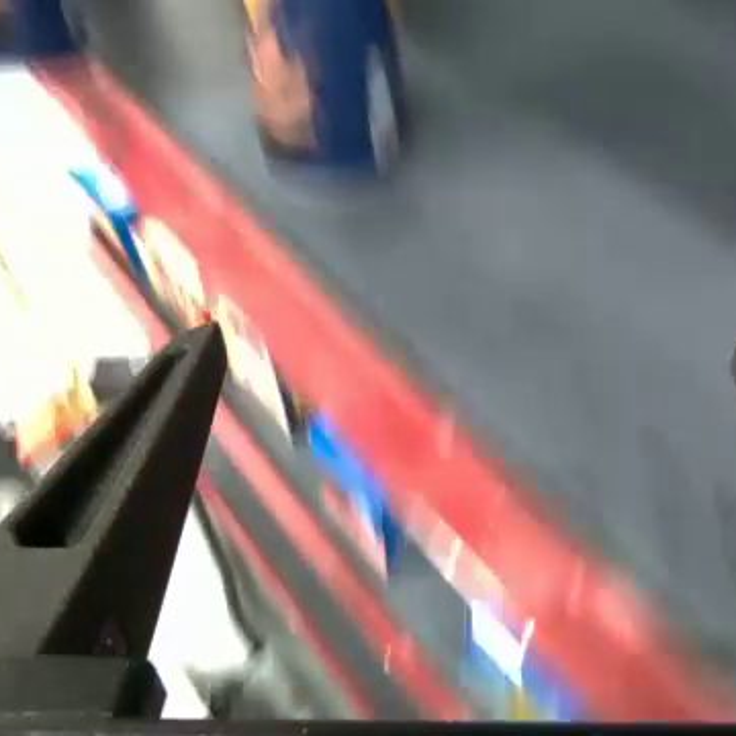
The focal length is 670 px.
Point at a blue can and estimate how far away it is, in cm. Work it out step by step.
Position in the image: (324, 43)
Endpoints: (256, 87), (401, 87)
Size in the image = 401 − 256 = 145 px
True size ≈ 5.7 cm
Depth = focal length × true size ÷ size in the image = 670 × 5.7 ÷ 145 = 26.3 cm
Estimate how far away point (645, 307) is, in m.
0.246
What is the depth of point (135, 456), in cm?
8.8
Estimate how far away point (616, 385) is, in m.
0.229
